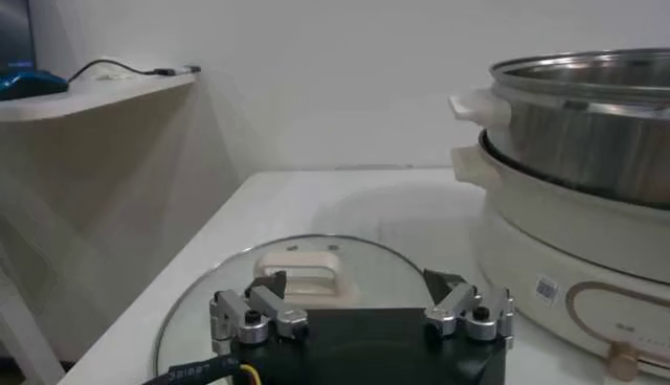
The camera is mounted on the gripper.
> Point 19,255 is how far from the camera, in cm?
94.8cm.
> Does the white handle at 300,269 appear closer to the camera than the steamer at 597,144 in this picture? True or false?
false
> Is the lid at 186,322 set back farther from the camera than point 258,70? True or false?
false
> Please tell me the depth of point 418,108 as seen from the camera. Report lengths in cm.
Close to 65.2cm.
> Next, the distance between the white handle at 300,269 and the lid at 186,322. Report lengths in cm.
Around 13.4cm.
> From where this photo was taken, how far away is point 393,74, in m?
I'd say 0.631m.
